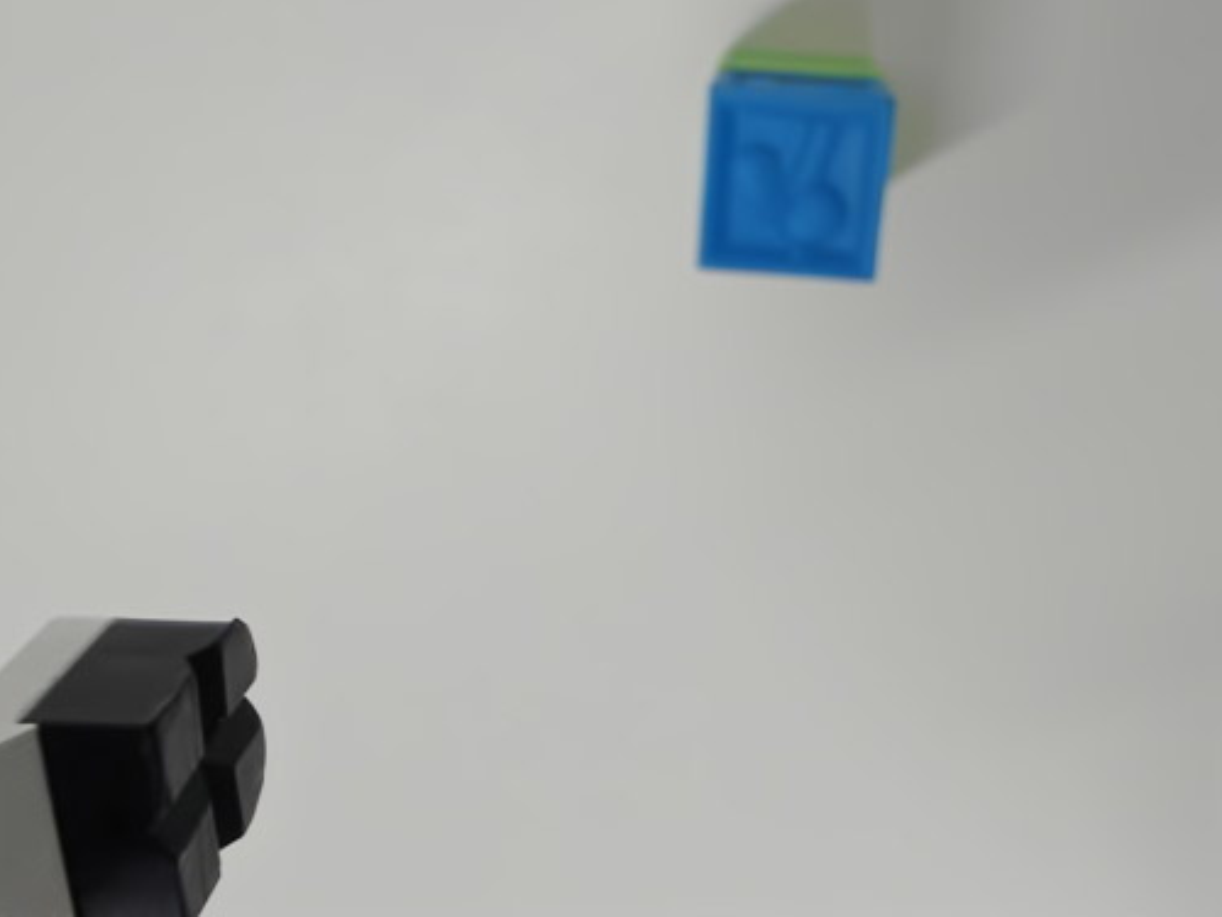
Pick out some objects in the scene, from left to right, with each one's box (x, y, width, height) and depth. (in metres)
blue block: [701, 71, 194, 208]; 0.358 m
green block: [721, 49, 159, 32]; 0.444 m

